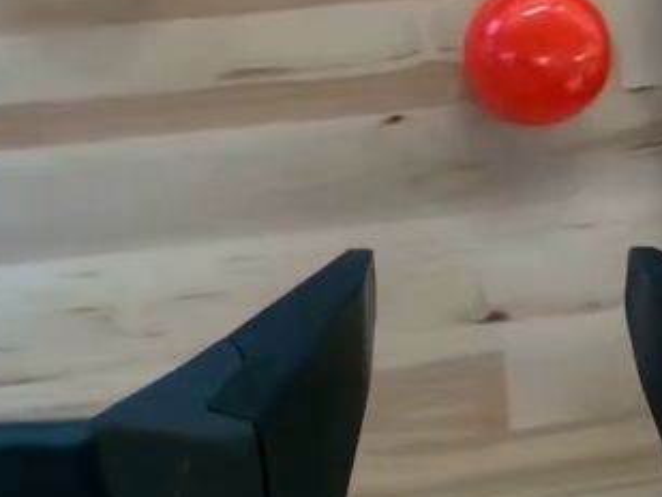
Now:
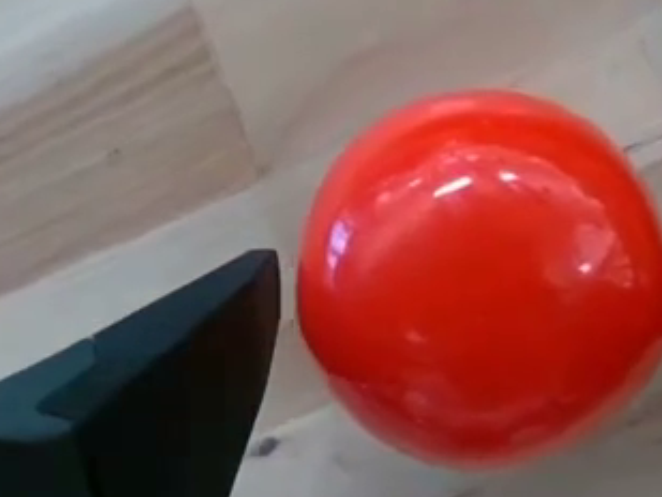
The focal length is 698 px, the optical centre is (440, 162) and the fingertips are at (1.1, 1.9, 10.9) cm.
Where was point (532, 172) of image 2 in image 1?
[577, 12]
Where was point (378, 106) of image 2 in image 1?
out of view
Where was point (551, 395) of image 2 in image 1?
[557, 95]
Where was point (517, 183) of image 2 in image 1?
[569, 18]
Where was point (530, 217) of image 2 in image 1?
[570, 32]
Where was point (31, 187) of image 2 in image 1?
out of view
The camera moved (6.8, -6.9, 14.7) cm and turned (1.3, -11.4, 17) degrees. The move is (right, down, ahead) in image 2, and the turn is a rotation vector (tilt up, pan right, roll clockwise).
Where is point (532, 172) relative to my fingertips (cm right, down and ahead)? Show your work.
Match in image 1: (577, 12)
Lens distortion: small
With the camera's turn undone = (577, 12) rotated by (-1.3, 11.4, -17) degrees = (674, -36)
Shift in y = -36 − 172 = -208 px
Pixels from centre = -36 − 162 = -198 px
Depth = (focal length × move down − pixels from centre × move ahead) ÷ shift = (698 × (-6.9) − (-198) × 14.7) ÷ (-208) = (-4816.2 − (-2910.6)) ÷ (-208) = -1905.6 ÷ (-208) = 9.2 cm
Right of the camera = (x − centre x) × depth ÷ focal length = (532 − 440) × 9.2 ÷ 698 = 1.2 cm
Down from the camera = (y − centre y) × depth ÷ focal length = (172 − 162) × 9.2 ÷ 698 = 0.1 cm
From the fingertips = (right, down, depth) − fingertips = (1.2, 0.1, 9.2) − (1.1, 1.9, 10.9) = (0.1, -1.8, -1.7) cm
Between the fingers? no
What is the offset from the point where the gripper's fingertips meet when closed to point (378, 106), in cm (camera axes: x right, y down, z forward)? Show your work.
Match in image 1: out of view, so can't triangulate
Depth by eye ≈ 13.1 cm
Right of the camera = (x − centre x) × depth ÷ focal length = (378 − 440) × 13.1 ÷ 698 = -1.2 cm
Down from the camera = (y − centre y) × depth ÷ focal length = (106 − 162) × 13.1 ÷ 698 = -1.1 cm
From the fingertips = (right, down, depth) − fingertips = (-1.2, -1.1, 13.1) − (1.1, 1.9, 10.9) = (-2.3, -3.0, 2.2) cm
Between the fingers? no
